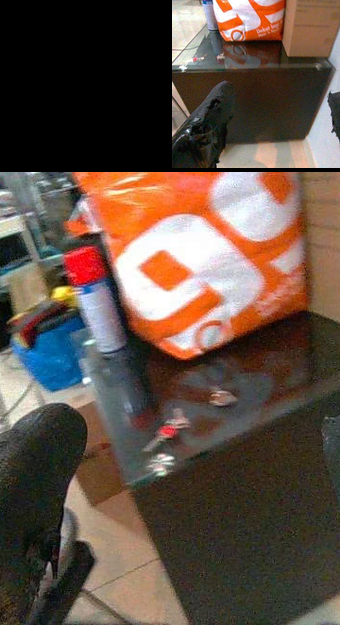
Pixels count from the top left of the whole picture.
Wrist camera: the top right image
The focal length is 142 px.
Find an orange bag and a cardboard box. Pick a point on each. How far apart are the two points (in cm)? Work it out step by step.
Orange bag: pixel (251, 17), depth: about 55.0 cm
Cardboard box: pixel (313, 24), depth: about 46.1 cm
Difference in the image plane: about 22.4 cm
Depth difference = 55.0 - 46.1 = 8.9 cm
Total distance = sqrt(difference in the image plane^2 + depth difference^2) = sqrt(22.4^2 + 8.9^2) = 24.1 cm
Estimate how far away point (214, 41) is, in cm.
62.5
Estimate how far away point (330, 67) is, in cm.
50.6
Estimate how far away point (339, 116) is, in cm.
8.8
